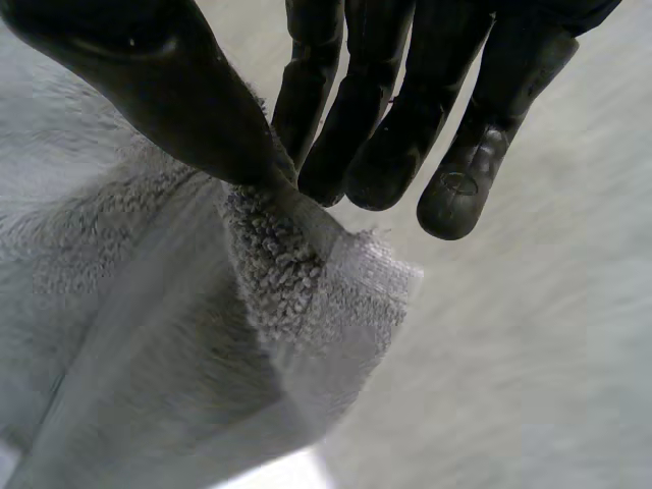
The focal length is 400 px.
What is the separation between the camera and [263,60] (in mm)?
691

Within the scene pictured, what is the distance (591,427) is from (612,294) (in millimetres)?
187

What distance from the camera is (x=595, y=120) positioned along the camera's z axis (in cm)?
53.5

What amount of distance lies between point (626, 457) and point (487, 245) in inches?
13.25

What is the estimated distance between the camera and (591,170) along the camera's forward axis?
1.769ft

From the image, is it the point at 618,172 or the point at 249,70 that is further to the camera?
the point at 249,70

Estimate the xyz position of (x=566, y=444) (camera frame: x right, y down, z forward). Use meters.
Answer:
(0.345, 0.287, 0.560)

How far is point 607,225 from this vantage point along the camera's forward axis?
0.54m

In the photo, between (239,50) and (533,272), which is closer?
(533,272)

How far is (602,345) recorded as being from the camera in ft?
1.78

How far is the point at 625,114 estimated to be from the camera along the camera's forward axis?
52.4 centimetres

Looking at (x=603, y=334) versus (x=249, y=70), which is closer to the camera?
(x=603, y=334)

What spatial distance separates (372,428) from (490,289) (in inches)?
11.58

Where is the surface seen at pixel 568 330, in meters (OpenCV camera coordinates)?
(0.344, 0.125, 0.555)

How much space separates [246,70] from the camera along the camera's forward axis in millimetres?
705

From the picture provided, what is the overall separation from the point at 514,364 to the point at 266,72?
61.1 cm

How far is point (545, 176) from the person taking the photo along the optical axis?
1.828 feet

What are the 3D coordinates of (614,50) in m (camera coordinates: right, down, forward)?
(0.386, -0.252, 0.525)

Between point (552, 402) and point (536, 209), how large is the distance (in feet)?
0.91

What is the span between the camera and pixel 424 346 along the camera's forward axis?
62.1 cm

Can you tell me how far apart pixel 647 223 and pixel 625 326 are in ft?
0.46
